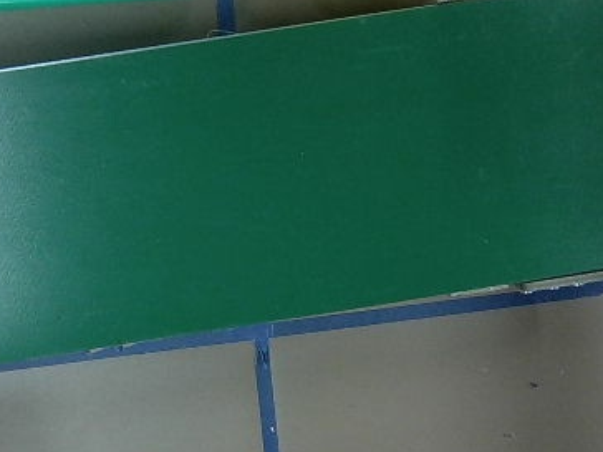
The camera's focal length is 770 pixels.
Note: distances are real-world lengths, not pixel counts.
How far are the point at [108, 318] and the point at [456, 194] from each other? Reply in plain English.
The 3D distance between the point at [108, 318] and the point at [456, 194] comes to 19.4 cm.

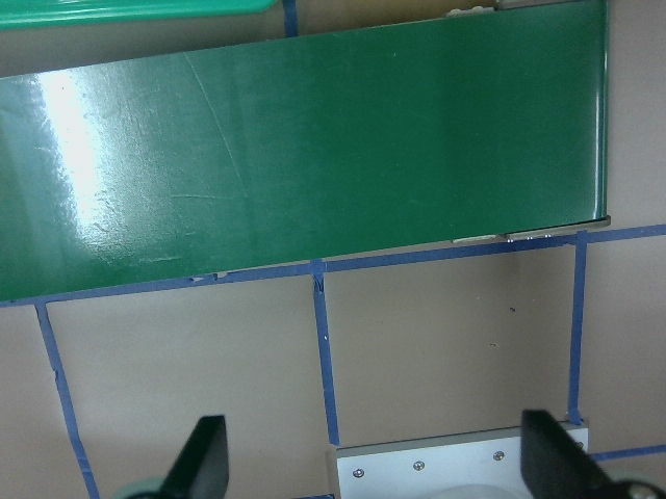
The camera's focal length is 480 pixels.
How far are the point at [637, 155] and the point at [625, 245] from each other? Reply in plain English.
The 3D distance between the point at [637, 155] and the point at [625, 245] comes to 8.0 cm.

